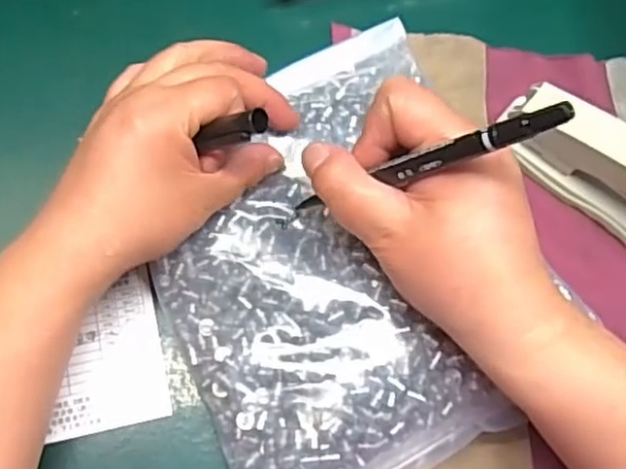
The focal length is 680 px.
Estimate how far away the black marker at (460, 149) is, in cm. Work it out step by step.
Edges: (379, 181), (573, 106)
Real span across the view ≈ 8.0 cm
Span in pixels = √((573 - 379)² + (181 - 106)²) = 208 px
Depth = focal length · real span / span in pixels = 680 · 8.0 / 208 = 26.2 cm
